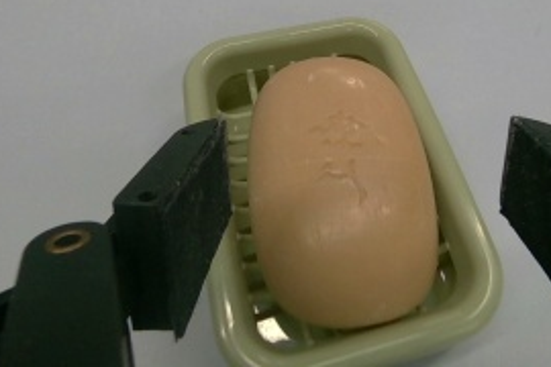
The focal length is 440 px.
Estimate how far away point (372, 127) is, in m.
0.137
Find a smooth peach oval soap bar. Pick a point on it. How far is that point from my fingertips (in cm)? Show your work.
Where the fingertips would meet: pixel (358, 152), depth ~ 11.4 cm
Smooth peach oval soap bar: pixel (339, 178), depth ~ 12.5 cm
Forward = object depth - fingertip depth = 12.5 - 11.4 = 1.1 cm
Right of the fingertips ~ -0.4 cm
Down from the fingertips ~ 0.8 cm
Straight-line distance = sqrt(forward**2 + right**2 + down**2) = sqrt(1.1**2 + (-0.4)**2 + 0.8**2) = 1.4 cm
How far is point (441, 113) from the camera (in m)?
0.196
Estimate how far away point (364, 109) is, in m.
0.140
